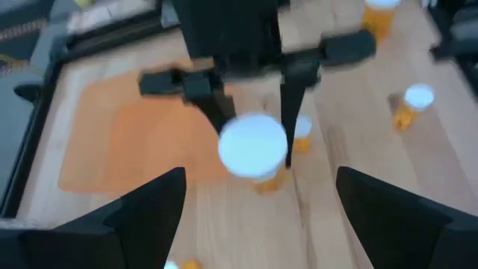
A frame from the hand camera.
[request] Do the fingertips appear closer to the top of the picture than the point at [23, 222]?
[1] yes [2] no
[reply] 1
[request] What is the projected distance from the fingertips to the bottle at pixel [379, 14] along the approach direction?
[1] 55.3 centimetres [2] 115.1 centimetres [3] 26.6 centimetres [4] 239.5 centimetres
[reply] 3
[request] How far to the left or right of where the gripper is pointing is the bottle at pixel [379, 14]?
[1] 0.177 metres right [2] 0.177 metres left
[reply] 1
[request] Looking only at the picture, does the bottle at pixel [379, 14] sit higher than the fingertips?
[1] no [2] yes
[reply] 2
